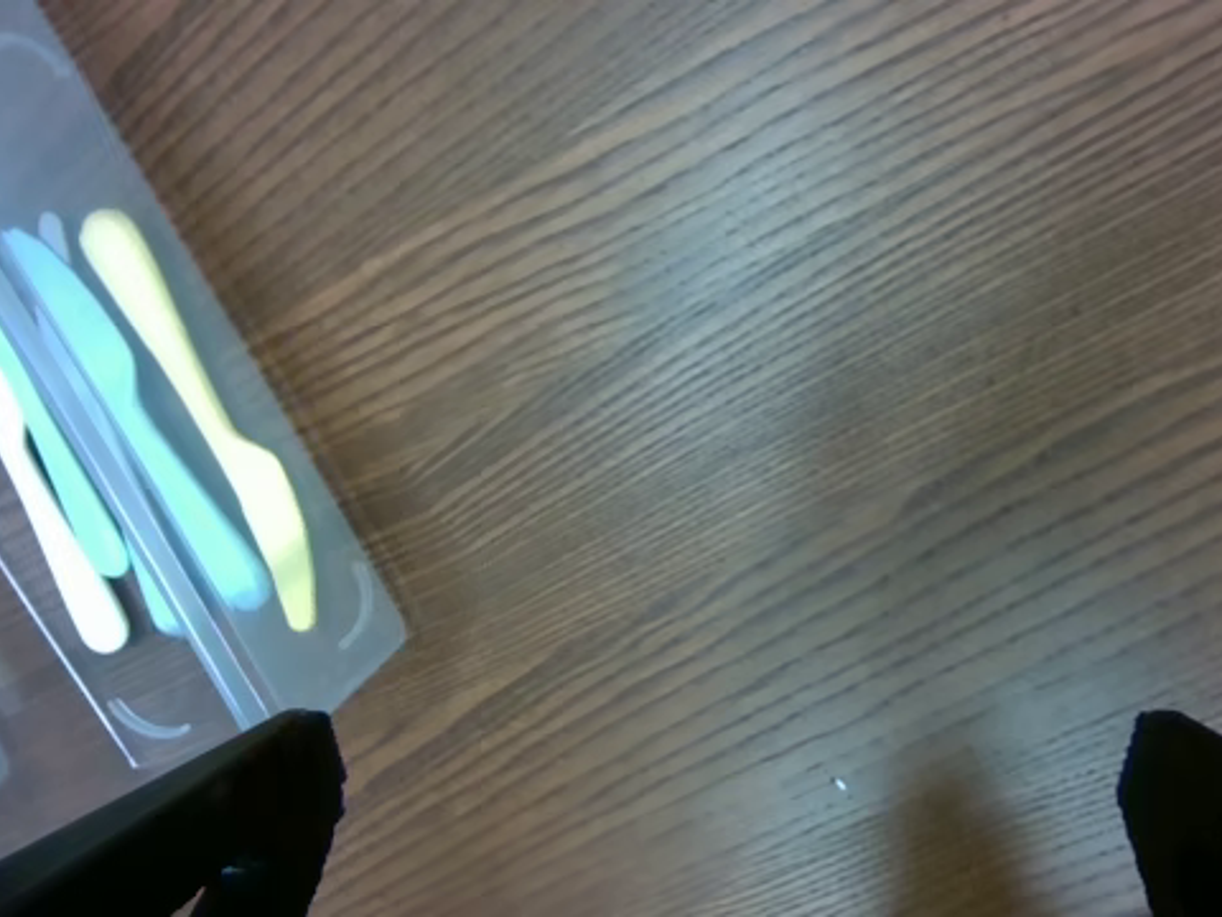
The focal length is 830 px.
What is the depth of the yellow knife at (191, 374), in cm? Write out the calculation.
True size ≈ 16.5 cm
Opposite edges: (101, 211), (314, 597)
Size in the image = √((314 − 101)² + (597 − 211)²) = 441 px
Depth = focal length × true size / size in the image = 830 × 16.5 / 441 = 31.1 cm
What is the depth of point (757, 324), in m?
0.287
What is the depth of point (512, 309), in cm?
30.1
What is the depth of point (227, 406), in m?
0.323
